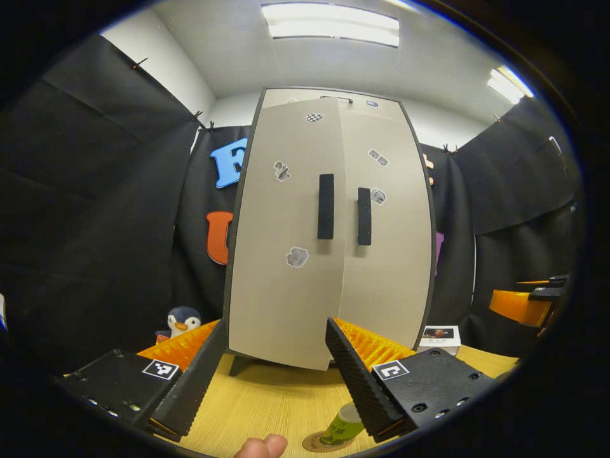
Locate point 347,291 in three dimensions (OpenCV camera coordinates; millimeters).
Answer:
(93, 146, 403)

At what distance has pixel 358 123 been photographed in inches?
18.84

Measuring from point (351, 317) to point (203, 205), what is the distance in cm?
90.5

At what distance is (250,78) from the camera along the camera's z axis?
1.603 meters

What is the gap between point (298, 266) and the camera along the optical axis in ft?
1.252

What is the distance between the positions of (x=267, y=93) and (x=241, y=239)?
0.580 metres

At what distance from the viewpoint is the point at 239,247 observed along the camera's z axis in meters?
0.422

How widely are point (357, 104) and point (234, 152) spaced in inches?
31.16

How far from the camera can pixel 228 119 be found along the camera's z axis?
1.733 metres

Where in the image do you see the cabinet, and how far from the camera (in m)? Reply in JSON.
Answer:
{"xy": [331, 229], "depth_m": 0.376}

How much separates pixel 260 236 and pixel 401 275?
0.332 m

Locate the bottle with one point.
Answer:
(341, 424)

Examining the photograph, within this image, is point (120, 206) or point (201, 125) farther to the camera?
point (201, 125)

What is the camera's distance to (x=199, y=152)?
104.5 cm

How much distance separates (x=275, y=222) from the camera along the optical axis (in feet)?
1.359

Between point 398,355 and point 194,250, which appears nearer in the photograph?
point 398,355

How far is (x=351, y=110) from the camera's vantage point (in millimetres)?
521

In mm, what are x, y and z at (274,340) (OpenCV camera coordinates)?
(-55, 256, 351)

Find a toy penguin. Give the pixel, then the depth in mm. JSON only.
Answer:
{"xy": [183, 319], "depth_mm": 433}

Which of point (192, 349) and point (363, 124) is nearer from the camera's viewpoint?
point (192, 349)

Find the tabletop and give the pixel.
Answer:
(267,401)

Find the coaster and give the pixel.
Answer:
(318, 443)

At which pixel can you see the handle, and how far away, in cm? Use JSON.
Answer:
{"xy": [326, 205], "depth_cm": 38.7}
